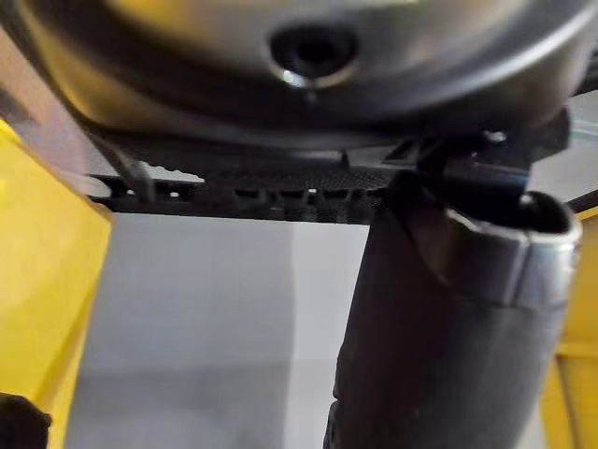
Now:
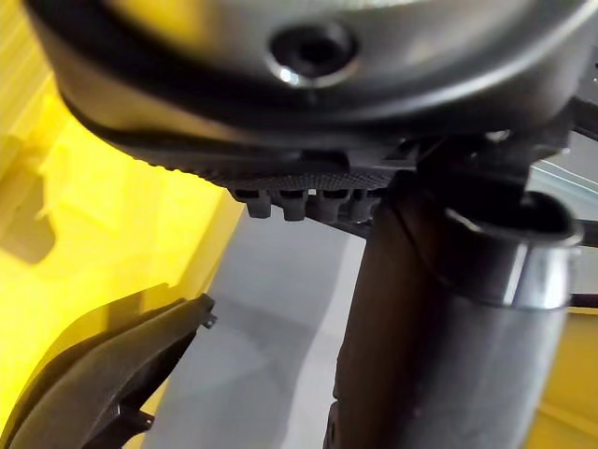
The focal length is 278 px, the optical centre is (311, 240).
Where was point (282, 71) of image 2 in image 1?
moved
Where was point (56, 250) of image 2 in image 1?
out of view
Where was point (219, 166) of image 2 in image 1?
on the gripper
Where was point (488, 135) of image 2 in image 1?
on the gripper
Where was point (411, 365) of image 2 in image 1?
on the gripper
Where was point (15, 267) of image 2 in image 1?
out of view
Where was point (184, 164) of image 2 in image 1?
on the gripper
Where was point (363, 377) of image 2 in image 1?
on the gripper
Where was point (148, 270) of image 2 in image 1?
out of view
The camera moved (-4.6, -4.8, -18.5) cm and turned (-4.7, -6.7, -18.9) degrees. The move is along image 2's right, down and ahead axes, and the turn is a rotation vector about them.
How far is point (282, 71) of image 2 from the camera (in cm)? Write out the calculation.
Same point in image 1: it moved, so can't triangulate
Depth ≈ 4.2 cm
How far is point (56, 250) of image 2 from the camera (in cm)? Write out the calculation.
Same point in image 1: out of view, so can't triangulate
Depth ≈ 14.0 cm
